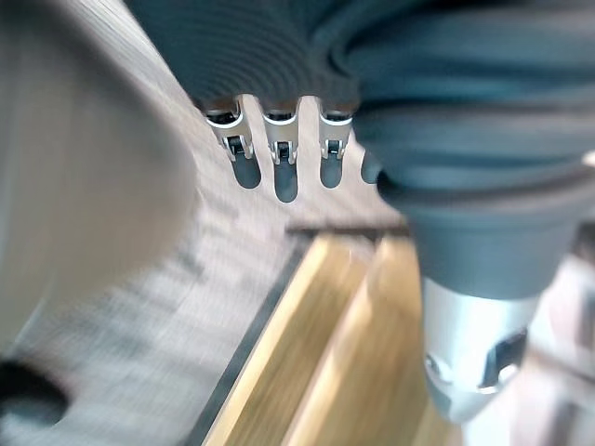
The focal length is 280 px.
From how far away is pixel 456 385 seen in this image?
0.105 m

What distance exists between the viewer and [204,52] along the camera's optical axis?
6.4 cm

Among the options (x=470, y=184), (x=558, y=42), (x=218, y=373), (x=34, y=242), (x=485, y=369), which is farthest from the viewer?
(x=218, y=373)

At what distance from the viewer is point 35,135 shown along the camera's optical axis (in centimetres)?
11.8

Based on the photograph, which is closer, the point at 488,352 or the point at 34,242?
the point at 488,352

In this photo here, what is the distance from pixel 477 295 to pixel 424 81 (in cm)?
4.7

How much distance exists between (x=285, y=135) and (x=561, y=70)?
10.5 centimetres

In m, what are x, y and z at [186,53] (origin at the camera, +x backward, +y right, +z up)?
(-0.066, -0.028, 0.042)

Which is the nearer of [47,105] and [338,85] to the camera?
[338,85]

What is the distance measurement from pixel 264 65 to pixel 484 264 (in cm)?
6.7

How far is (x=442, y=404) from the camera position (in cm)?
12.5

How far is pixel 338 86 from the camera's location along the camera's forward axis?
6.5cm

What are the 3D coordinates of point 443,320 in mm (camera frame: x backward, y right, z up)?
(-79, 39, -25)

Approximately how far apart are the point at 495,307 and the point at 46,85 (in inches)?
7.43

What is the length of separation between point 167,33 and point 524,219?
84 mm

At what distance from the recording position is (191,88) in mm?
82

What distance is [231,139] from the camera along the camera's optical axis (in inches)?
5.47

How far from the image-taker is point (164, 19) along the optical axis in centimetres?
5.8

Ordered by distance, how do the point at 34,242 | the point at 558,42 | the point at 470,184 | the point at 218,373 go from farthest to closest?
the point at 218,373
the point at 34,242
the point at 470,184
the point at 558,42

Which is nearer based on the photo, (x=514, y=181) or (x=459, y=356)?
(x=514, y=181)

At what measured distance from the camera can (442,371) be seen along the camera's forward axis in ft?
0.318

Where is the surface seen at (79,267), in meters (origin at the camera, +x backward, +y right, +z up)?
(-0.153, -0.124, -0.020)

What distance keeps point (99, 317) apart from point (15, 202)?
0.425 meters
